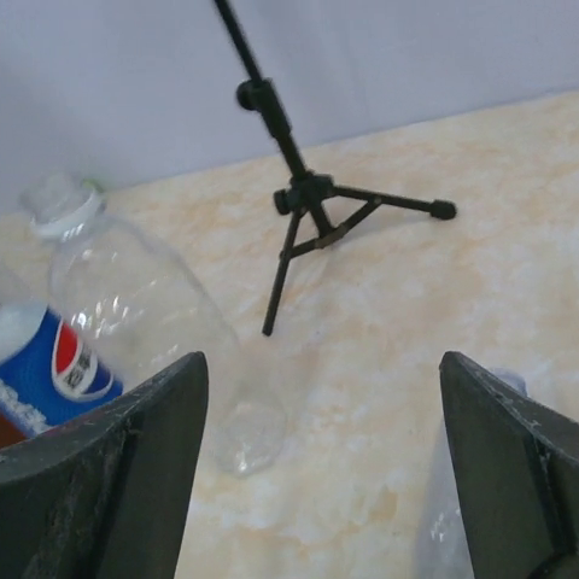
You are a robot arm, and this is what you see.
Question: Reading the photo row by row from the top, which of the logo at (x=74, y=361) or the white cap at (x=63, y=202) would you reach first?
Answer: the white cap

Question: To spot the logo near the end of an edge-to-edge sweep of the photo, should the sweep begin at the right or left edge?
Answer: right

